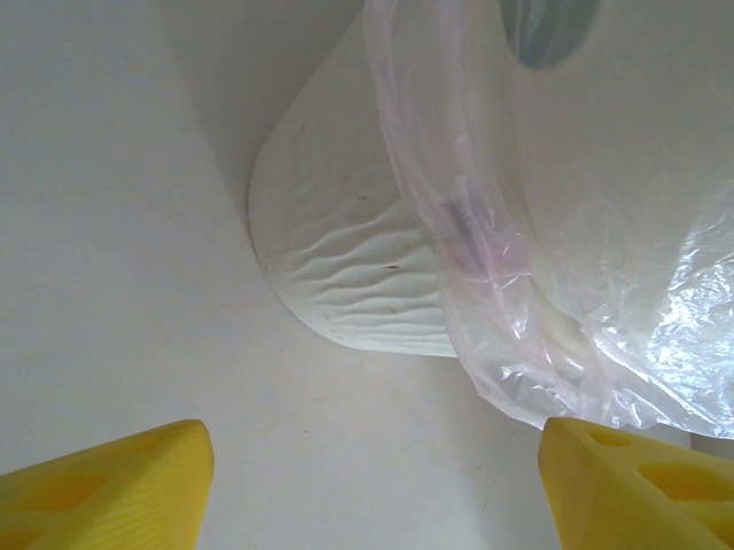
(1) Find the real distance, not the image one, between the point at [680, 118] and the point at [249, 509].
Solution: They're about 12.4 inches apart.
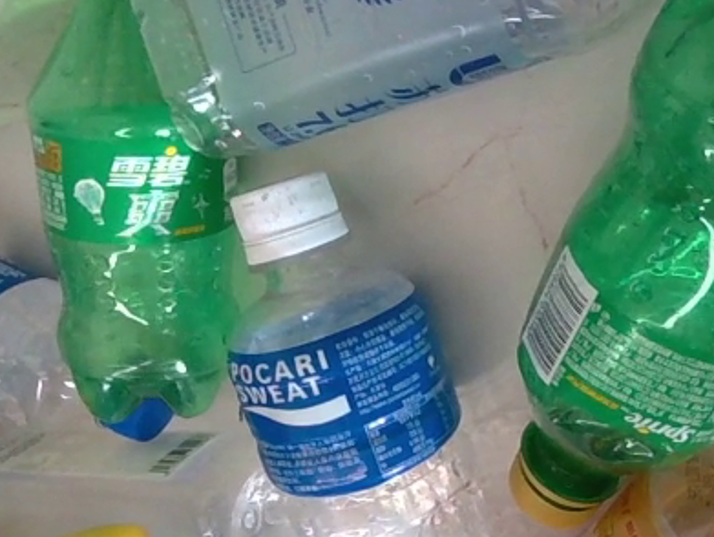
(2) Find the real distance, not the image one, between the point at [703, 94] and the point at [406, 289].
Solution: They're about 4.3 inches apart.
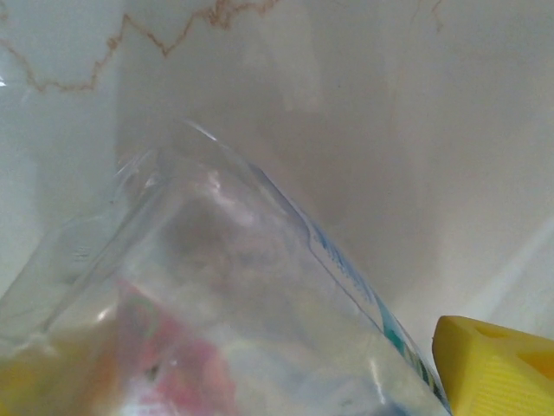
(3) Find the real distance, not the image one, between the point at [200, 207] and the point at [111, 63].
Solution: They're about 1.5 inches apart.
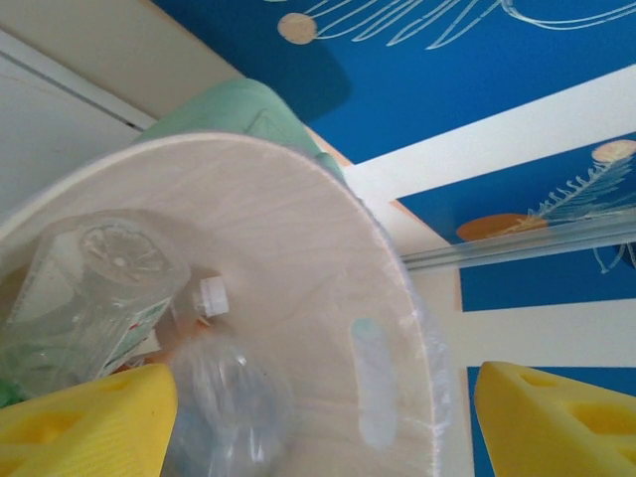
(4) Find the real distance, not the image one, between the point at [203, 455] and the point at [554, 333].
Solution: They're about 26.2 inches apart.
